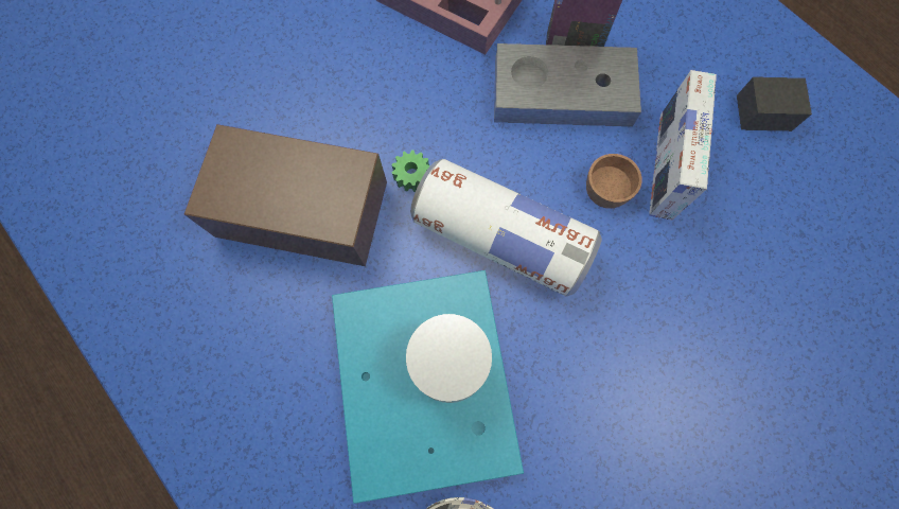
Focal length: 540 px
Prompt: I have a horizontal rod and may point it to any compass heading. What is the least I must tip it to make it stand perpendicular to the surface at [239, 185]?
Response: Approx. 90 degrees

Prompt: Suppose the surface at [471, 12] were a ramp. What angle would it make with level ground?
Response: Approx. 90 degrees

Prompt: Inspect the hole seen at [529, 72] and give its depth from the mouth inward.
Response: Approx. 0.011 m

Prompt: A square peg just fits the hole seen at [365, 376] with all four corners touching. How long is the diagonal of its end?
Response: Approx. 0.006 m

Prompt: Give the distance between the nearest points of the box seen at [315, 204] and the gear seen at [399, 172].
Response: Approx. 0.006 m

